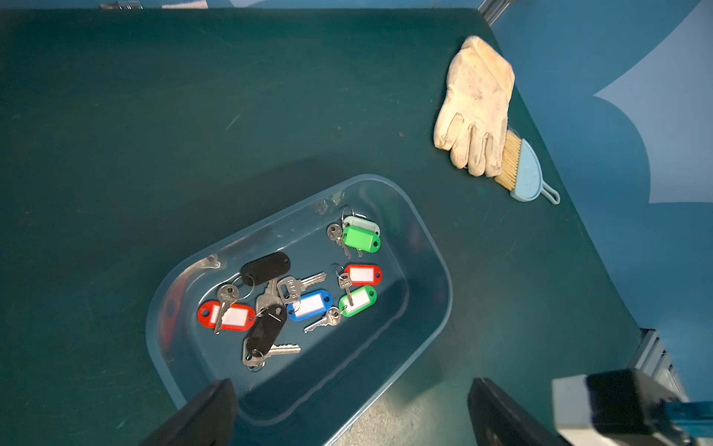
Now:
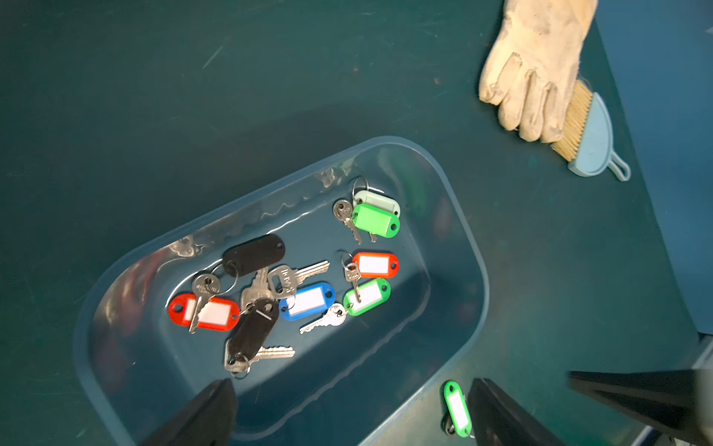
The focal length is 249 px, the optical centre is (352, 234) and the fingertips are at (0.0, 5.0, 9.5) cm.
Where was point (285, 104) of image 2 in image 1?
[286, 154]
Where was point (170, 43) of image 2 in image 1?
[201, 113]
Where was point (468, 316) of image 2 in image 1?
[437, 312]
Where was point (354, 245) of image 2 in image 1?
[345, 259]
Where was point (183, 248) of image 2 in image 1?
[209, 264]
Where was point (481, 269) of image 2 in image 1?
[446, 274]
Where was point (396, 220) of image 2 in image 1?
[377, 238]
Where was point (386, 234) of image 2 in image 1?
[370, 249]
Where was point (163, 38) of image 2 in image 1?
[196, 109]
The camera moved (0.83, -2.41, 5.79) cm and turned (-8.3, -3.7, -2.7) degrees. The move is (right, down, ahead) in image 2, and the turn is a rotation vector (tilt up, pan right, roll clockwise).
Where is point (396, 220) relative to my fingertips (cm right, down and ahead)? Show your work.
Match in image 1: (377, 238)
Lens distortion: small
Corrected for the turn = (377, 238) rotated by (8.3, 3.7, 2.7) degrees = (394, 203)
Disparity in y = 203 - 220 = -17 px
Pixels from centre = 203 - 234 = -31 px
Depth = (focal length * move down - pixels from centre * move ahead) / disparity = (249 * (-2.41) - (-31) * 5.79) / (-17) = (-600.09 - (-179.49)) / (-17) = -420.6 / (-17) = 24.7 cm
Right of the camera = (x - centre x) * depth / focal length = (396 - 352) * 24.7 / 249 = 4.4 cm
Down from the camera = (y - centre y) * depth / focal length = (220 - 234) * 24.7 / 249 = -1.4 cm
From the fingertips = (right, down, depth) - fingertips = (4.4, -1.4, 24.7) - (0.0, 5.0, 9.5) = (4.4, -6.4, 15.2) cm
Is that point where the fingertips would close? no
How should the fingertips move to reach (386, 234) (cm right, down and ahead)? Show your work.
Match in image 1: (370, 249)
Lens distortion: small
Corrected for the turn = (370, 249) rotated by (8.3, 3.7, 2.7) degrees = (386, 214)
Disparity in y = 214 - 234 = -20 px
Pixels from centre = 214 - 234 = -20 px
Depth = (focal length * move down - pixels from centre * move ahead) / disparity = (249 * (-2.41) - (-20) * 5.79) / (-20) = (-600.09 - (-115.8)) / (-20) = -484.29 / (-20) = 24.2 cm
Right of the camera = (x - centre x) * depth / focal length = (386 - 352) * 24.2 / 249 = 3.3 cm
Down from the camera = (y - centre y) * depth / focal length = (234 - 234) * 24.2 / 249 = 0.0 cm
From the fingertips = (right, down, depth) - fingertips = (3.3, 0.0, 24.2) - (0.0, 5.0, 9.5) = (3.3, -5.0, 14.7) cm
Is that point where the fingertips would close? no
